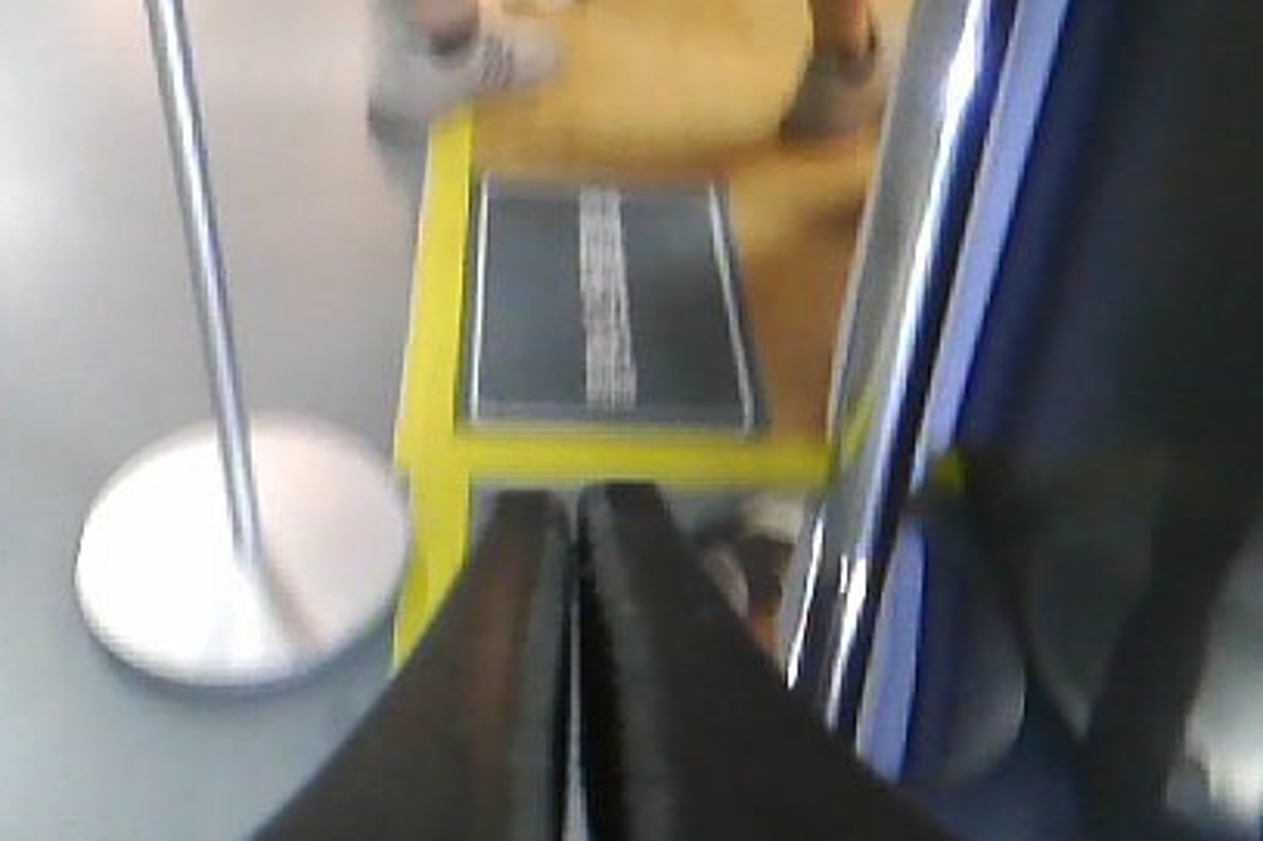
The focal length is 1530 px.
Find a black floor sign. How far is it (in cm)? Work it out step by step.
Location: (600, 293)
Edges: (470, 298), (740, 307)
Size in the image = √((740 - 470)² + (307 - 298)²) = 270 px
Actual size ≈ 28.5 cm
Depth = focal length · actual size / size in the image = 1530 · 28.5 / 270 = 161.5 cm
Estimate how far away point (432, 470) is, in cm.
140.4
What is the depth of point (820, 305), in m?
1.628
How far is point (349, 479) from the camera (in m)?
1.330
